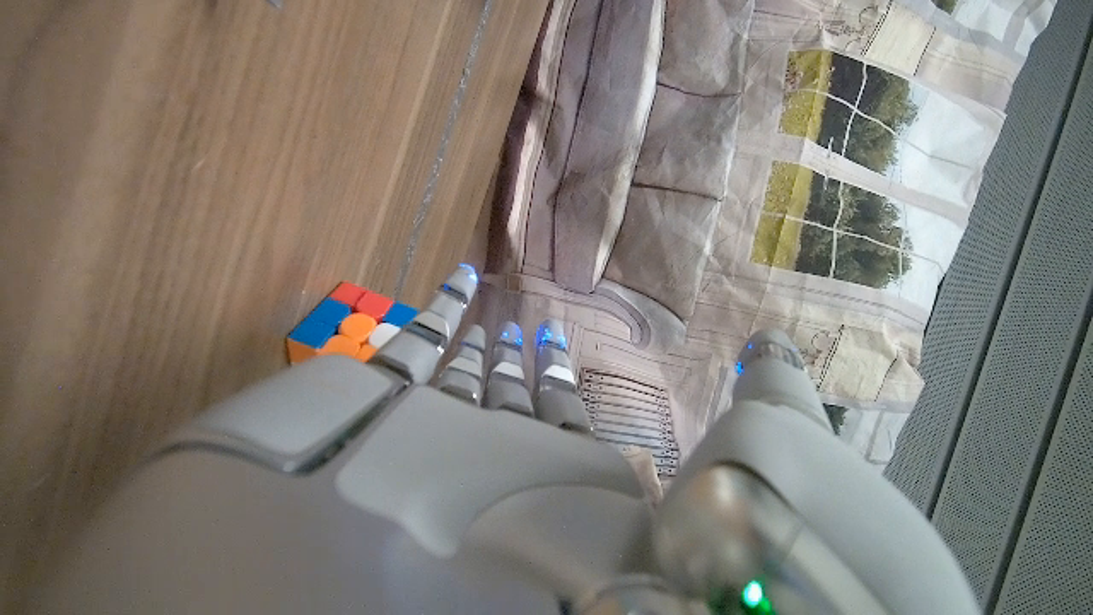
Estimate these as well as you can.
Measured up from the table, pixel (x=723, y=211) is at 367 mm.
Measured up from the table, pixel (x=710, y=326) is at 421 mm.
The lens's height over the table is 122 mm.
